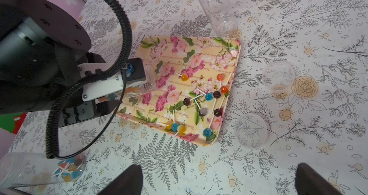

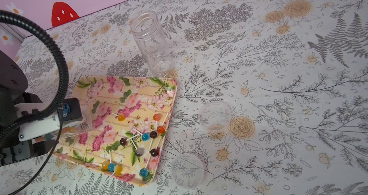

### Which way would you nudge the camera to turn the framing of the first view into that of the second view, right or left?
right

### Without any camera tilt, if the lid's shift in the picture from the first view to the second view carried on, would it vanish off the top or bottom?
bottom

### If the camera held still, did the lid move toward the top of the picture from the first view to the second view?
no

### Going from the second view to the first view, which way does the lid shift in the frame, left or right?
right

